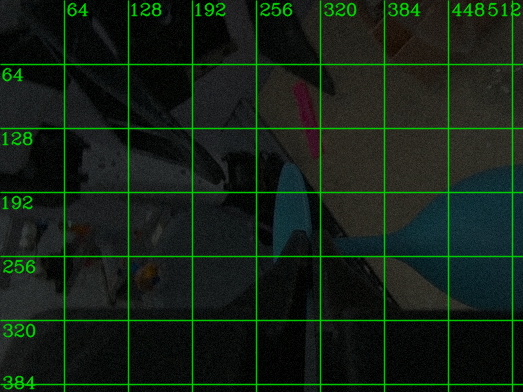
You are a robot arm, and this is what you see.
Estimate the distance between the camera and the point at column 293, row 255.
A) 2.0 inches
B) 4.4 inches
B
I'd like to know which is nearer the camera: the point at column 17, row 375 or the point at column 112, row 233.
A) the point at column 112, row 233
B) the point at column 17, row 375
B
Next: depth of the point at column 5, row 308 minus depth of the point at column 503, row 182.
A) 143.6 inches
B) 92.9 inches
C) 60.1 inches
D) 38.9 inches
B
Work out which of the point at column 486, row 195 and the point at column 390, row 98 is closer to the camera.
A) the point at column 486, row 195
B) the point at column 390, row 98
A
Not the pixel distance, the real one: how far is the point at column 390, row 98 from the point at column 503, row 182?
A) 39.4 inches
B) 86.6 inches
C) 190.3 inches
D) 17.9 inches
D
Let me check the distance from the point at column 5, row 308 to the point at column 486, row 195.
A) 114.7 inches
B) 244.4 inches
A
